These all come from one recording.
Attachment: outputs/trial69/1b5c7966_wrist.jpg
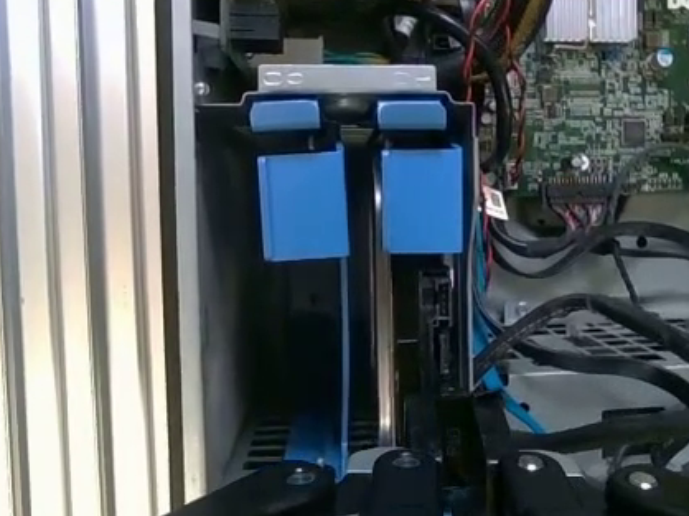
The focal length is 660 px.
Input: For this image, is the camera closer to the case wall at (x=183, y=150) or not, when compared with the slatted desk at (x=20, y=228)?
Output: yes
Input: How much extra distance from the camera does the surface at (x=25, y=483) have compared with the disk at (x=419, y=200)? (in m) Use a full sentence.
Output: Along the optical axis, the surface at (x=25, y=483) is offset behind the disk at (x=419, y=200) by 0.151 m.
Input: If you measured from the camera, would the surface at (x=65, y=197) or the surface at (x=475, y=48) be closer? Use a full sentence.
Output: Of the surface at (x=475, y=48) and the surface at (x=65, y=197), the one nearer the lens is the surface at (x=475, y=48).
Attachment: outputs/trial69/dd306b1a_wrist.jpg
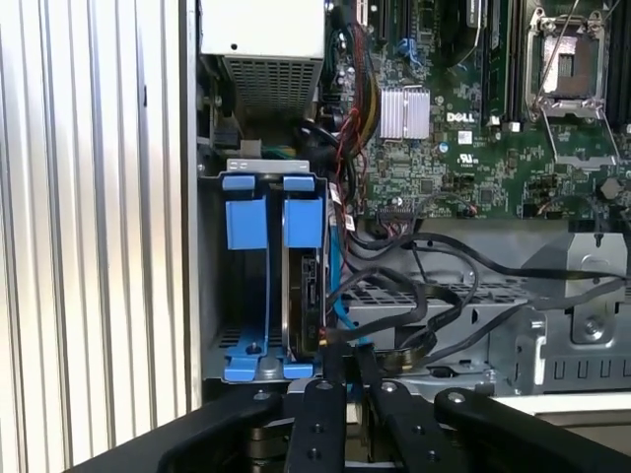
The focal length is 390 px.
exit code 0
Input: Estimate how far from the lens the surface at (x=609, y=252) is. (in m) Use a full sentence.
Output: The distance from the camera to the surface at (x=609, y=252) is 0.292 m.
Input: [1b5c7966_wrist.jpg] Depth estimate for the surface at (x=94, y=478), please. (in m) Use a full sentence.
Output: The z-distance from the camera to the surface at (x=94, y=478) is 0.316 m.
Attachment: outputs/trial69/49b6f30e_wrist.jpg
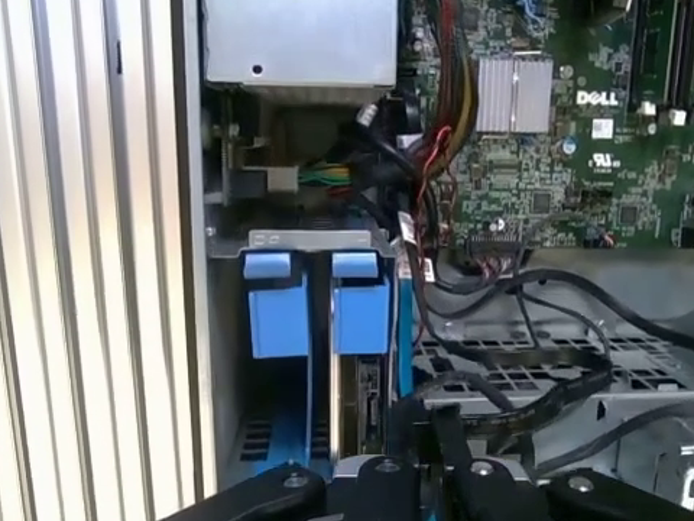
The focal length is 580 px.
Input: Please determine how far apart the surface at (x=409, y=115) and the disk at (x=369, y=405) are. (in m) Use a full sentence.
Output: The vector from the surface at (x=409, y=115) to the disk at (x=369, y=405) has a length of 0.157 m.
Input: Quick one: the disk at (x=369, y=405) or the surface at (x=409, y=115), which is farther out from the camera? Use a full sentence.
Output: Of the surface at (x=409, y=115) and the disk at (x=369, y=405), the more distant from the viewpoint is the surface at (x=409, y=115).
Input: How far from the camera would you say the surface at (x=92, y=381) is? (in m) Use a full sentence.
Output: The surface at (x=92, y=381) lies at roughly 0.367 m from the camera.
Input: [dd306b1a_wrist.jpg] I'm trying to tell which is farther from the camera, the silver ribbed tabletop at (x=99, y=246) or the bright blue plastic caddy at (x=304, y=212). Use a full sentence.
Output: Of the silver ribbed tabletop at (x=99, y=246) and the bright blue plastic caddy at (x=304, y=212), the more distant from the viewpoint is the silver ribbed tabletop.
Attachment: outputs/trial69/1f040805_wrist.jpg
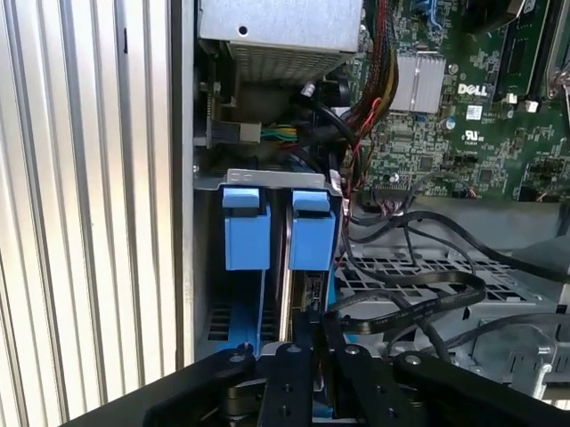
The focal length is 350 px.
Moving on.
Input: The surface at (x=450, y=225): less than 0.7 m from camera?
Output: yes
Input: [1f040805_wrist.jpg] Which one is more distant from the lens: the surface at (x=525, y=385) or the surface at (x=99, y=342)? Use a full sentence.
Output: Seen from the camera, of the surface at (x=525, y=385) and the surface at (x=99, y=342) the further one is the surface at (x=99, y=342).
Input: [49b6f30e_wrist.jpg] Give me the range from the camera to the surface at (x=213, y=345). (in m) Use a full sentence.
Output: Relative to the camera, the surface at (x=213, y=345) sits at a depth of 0.216 m.
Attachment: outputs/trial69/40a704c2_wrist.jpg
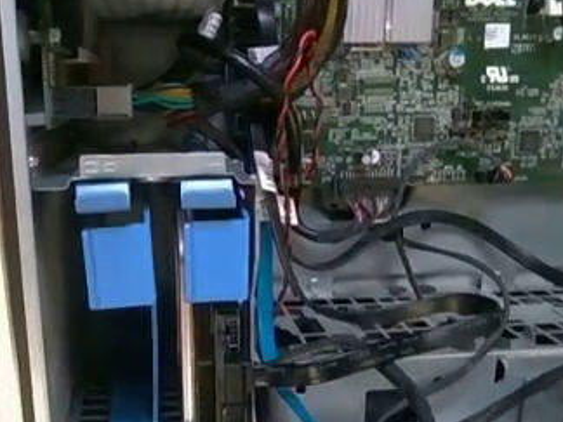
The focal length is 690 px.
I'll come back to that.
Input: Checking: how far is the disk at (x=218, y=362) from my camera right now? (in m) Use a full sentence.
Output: The distance between the lens and the disk at (x=218, y=362) is 0.227 m.
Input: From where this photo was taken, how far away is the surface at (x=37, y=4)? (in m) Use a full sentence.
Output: Along the camera's viewing axis, the surface at (x=37, y=4) is 0.208 m out.
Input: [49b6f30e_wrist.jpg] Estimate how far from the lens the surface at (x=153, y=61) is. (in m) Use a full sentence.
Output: The surface at (x=153, y=61) is at a depth of 0.338 m.
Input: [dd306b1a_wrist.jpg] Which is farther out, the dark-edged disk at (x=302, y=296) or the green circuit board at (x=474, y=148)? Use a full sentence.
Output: Of the dark-edged disk at (x=302, y=296) and the green circuit board at (x=474, y=148), the camera is farther from the green circuit board.
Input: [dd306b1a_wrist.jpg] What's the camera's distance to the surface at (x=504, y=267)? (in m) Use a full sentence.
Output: The surface at (x=504, y=267) lies at roughly 0.355 m from the camera.
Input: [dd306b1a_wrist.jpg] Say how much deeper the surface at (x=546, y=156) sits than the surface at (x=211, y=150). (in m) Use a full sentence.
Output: From the viewpoint, the surface at (x=546, y=156) is farther than the surface at (x=211, y=150) by approximately 0.152 m.
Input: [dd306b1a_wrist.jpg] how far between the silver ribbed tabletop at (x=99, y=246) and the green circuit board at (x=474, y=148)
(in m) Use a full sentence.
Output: The real-world distance between the silver ribbed tabletop at (x=99, y=246) and the green circuit board at (x=474, y=148) is approximately 0.353 m.
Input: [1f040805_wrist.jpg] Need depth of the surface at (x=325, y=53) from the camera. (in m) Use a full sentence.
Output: The camera depth at the surface at (x=325, y=53) is 0.144 m.
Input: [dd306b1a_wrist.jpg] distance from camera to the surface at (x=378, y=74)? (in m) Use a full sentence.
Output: Along the camera's viewing axis, the surface at (x=378, y=74) is 0.347 m out.
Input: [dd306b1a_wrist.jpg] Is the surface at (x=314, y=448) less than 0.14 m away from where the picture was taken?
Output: yes
